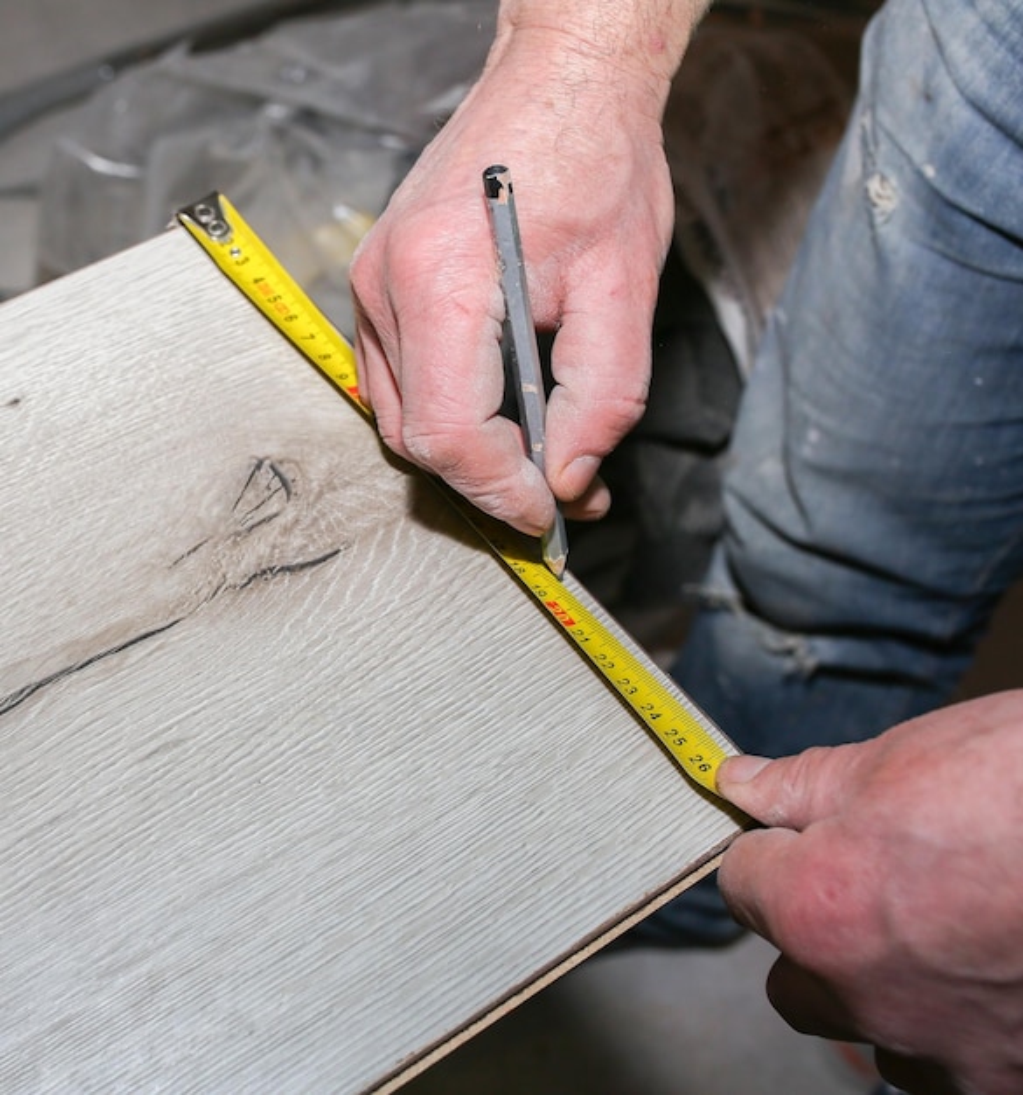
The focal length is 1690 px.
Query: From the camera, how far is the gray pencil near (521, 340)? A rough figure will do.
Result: Close to 48 centimetres.
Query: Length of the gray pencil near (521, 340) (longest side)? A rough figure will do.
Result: That's around 12 centimetres.
